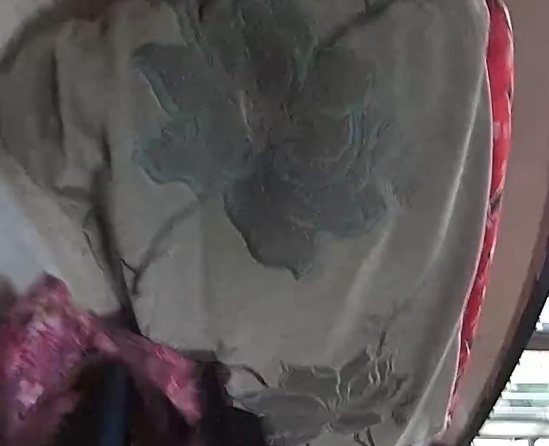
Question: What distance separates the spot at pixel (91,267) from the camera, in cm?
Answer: The spot at pixel (91,267) sits about 19.4 centimeters away.

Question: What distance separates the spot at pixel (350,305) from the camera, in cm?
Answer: The spot at pixel (350,305) sits about 27.8 centimeters away.

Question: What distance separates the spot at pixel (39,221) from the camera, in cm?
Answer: The spot at pixel (39,221) sits about 17.1 centimeters away.

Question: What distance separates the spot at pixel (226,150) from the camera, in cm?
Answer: The spot at pixel (226,150) sits about 19.4 centimeters away.

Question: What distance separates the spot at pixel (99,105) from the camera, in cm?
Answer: The spot at pixel (99,105) sits about 16.0 centimeters away.

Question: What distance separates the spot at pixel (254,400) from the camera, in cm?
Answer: The spot at pixel (254,400) sits about 33.1 centimeters away.

